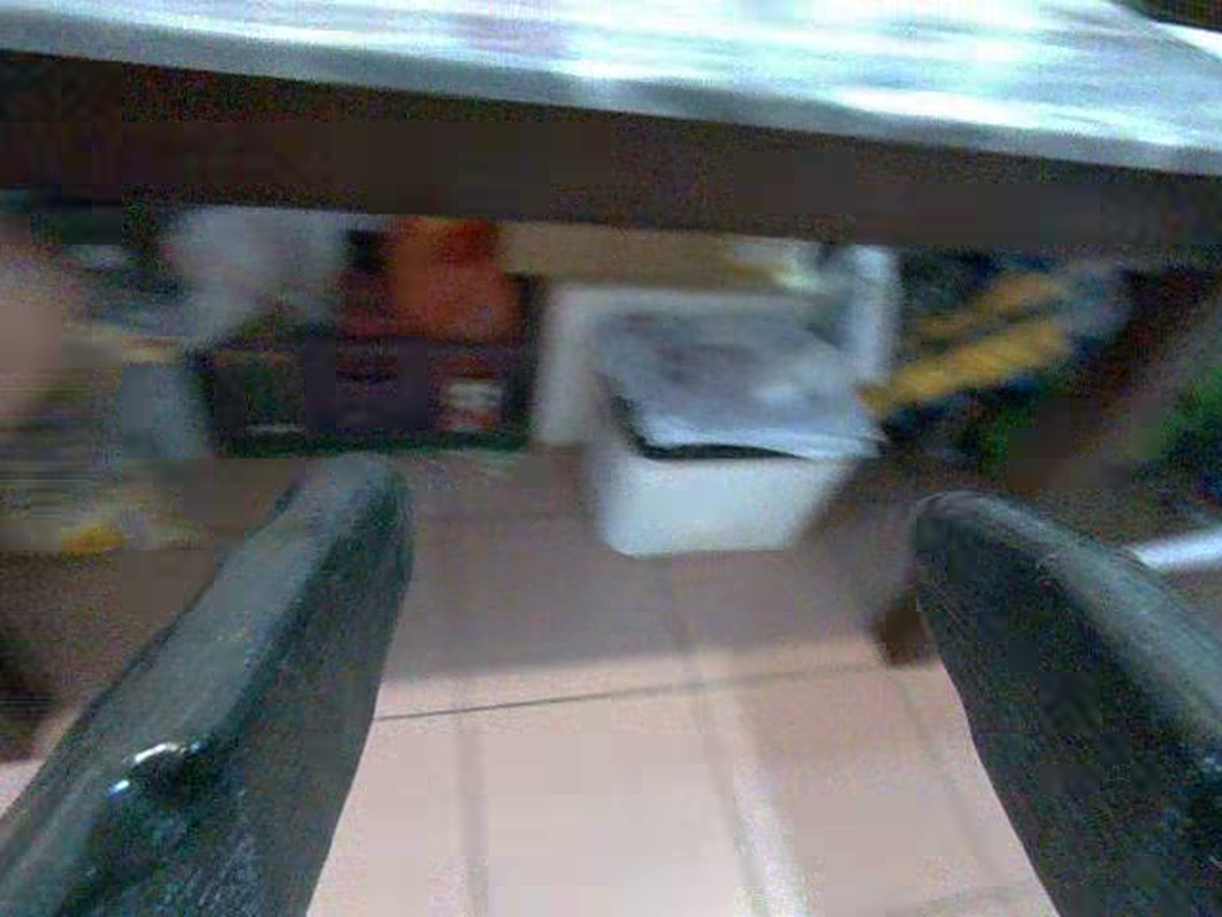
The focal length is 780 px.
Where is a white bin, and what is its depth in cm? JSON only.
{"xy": [655, 505], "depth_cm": 96.0}
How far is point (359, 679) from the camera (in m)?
0.081
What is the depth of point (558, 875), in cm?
77.8
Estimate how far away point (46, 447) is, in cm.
83.9
